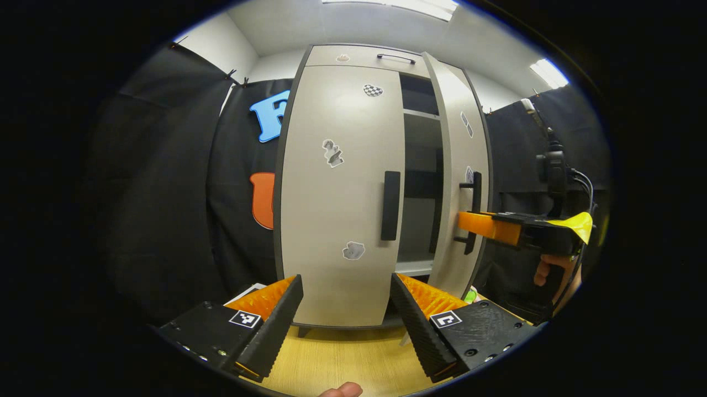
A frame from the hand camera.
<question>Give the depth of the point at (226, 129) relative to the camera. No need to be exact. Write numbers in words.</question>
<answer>sixty-four centimetres</answer>
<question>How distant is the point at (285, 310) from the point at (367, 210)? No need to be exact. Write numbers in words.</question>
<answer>twenty-six centimetres</answer>
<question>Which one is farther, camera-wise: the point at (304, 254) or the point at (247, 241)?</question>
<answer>the point at (247, 241)</answer>
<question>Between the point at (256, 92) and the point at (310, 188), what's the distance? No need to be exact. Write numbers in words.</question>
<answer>eighty-seven centimetres</answer>
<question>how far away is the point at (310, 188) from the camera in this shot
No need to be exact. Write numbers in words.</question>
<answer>thirty-three centimetres</answer>
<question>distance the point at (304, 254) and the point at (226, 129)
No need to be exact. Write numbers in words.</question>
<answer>eighty-one centimetres</answer>
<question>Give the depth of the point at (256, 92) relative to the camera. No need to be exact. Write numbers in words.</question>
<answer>sixty-eight centimetres</answer>
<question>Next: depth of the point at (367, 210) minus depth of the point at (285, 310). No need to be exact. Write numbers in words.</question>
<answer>twenty-four centimetres</answer>
